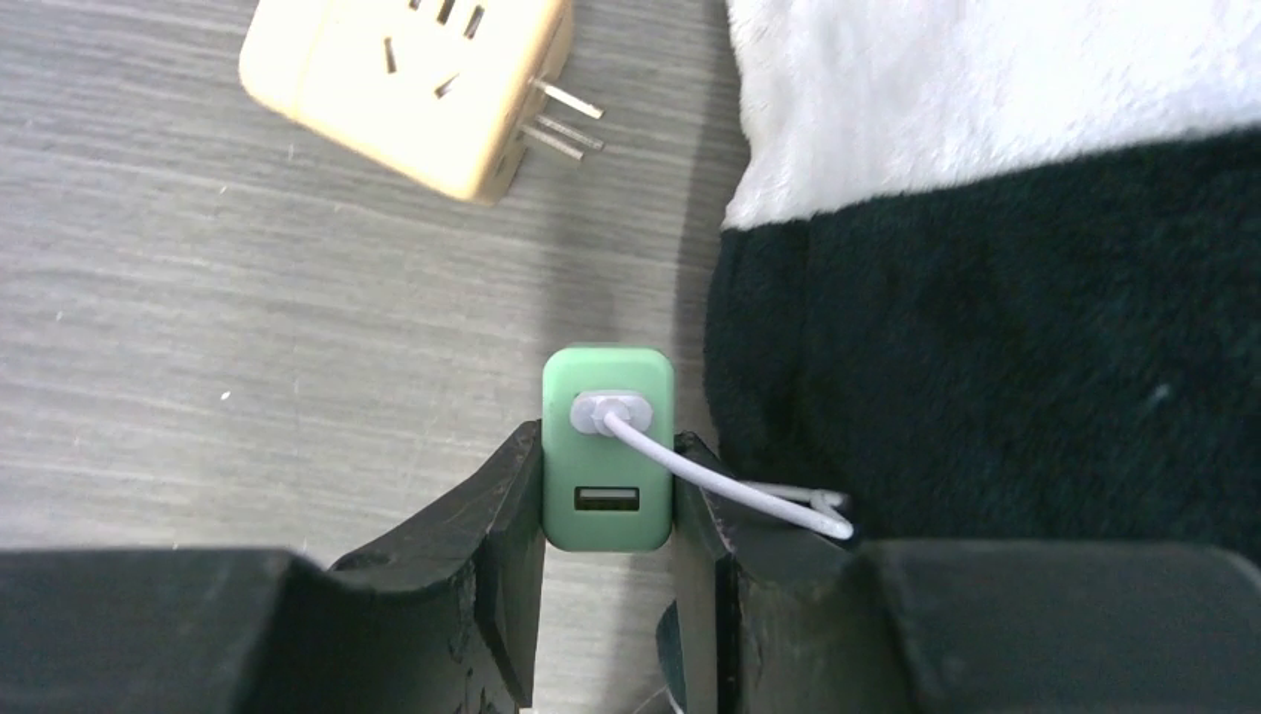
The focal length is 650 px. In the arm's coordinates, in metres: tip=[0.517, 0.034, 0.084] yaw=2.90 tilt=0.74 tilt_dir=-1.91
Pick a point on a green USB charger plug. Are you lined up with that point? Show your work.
Green USB charger plug: pixel (605, 484)
Going straight down, the gripper lands at: (609, 442)
Error right in the image ≈ -0.002 m
Error up in the image ≈ 0.000 m
Image right, in the arm's axes = (cos(yaw), sin(yaw)) = (cos(2.90), sin(2.90)) = (-0.971, 0.239)
Image up, in the arm's axes = (-sin(yaw), cos(yaw)) = (-0.239, -0.971)
Move = error right × image right + error up × image up = -0.002 × (-0.971, 0.239) + 0.000 × (-0.239, -0.971) = (0.002, 0.000) m
Target = tip + move = (0.517, 0.034) + (0.002, 0.000) = (0.519, 0.034) m
Distance to move = √(0.002² + 0.000²) = 0.002 m
Lined up (within 0.02 m)? 0.002 < 0.02, so yes
